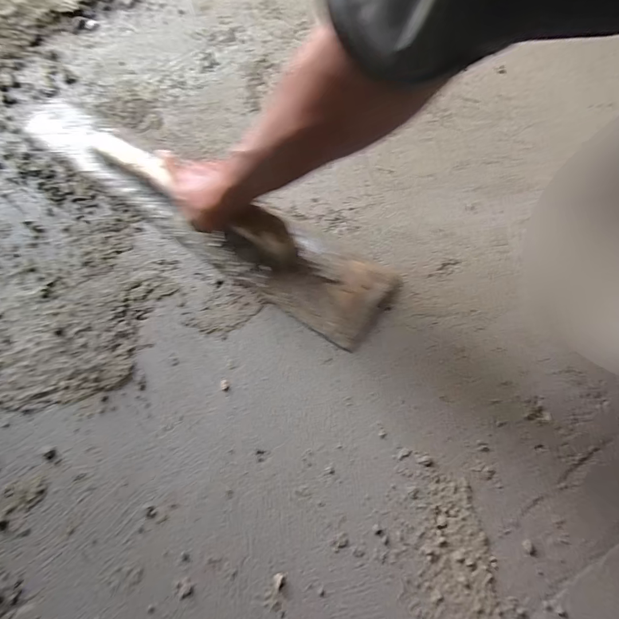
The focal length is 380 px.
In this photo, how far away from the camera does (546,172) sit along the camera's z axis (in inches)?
20.32

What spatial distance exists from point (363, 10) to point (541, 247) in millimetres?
394

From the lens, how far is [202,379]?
45.1cm

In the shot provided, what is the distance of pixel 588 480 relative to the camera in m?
0.40

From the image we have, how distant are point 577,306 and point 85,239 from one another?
0.63 metres

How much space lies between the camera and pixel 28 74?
0.62 metres

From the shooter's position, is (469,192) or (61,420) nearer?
(61,420)

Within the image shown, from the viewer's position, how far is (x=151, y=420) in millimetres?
438

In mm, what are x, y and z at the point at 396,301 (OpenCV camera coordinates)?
(108, -10, 474)

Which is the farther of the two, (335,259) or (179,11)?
(179,11)

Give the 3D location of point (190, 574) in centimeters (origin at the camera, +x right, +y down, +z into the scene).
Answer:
(-11.9, 26.6, 38.6)

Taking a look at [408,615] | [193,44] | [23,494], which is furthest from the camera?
[193,44]

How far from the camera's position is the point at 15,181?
56.0 centimetres

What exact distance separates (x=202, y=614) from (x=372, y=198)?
50.9 centimetres

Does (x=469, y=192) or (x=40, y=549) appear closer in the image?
(x=40, y=549)

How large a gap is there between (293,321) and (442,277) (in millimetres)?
195

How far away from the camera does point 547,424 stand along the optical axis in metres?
0.42

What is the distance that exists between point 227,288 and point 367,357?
194mm

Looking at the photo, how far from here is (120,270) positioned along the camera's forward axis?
503 mm

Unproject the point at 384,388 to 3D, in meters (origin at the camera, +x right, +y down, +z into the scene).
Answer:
(0.085, 0.090, 0.439)

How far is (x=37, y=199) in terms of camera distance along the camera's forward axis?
544 millimetres

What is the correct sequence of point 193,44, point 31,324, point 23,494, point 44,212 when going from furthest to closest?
point 193,44 > point 44,212 > point 31,324 > point 23,494

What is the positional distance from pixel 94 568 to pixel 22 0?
0.88 m
